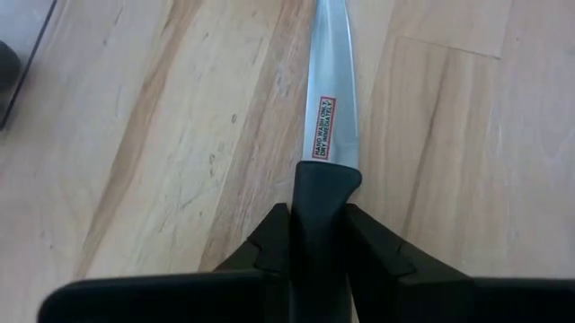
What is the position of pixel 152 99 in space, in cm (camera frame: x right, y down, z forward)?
(-4.0, -1.9, 8.4)

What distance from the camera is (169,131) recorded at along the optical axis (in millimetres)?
80

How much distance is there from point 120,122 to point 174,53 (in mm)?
26

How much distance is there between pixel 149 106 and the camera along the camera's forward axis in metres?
0.08

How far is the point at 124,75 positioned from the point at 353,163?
0.07 meters

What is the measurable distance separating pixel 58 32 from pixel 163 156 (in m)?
0.06

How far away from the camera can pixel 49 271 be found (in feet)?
0.27

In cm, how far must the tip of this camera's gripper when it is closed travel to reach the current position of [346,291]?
3.7

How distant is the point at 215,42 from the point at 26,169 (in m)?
0.07

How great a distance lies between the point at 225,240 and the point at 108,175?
0.04m

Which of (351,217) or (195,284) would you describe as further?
(351,217)

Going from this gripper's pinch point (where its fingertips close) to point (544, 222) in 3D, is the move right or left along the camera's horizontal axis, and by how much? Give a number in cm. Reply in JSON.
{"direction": "right", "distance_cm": 5.6}

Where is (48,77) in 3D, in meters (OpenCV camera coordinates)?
(-0.075, -0.027, 0.089)

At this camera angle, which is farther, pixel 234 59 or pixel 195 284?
pixel 234 59

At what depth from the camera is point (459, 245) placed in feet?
0.25

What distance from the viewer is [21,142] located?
0.09 m

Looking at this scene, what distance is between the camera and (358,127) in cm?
8.2

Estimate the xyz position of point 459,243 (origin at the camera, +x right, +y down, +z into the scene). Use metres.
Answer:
(0.044, 0.020, 0.075)

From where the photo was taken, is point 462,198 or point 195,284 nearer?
point 195,284

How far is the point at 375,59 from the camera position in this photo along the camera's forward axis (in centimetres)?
8.2

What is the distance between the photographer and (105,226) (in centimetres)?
8.0

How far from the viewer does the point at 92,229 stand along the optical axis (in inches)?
3.16

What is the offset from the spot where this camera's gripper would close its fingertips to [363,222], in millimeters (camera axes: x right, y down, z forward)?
(8, -5, -38)
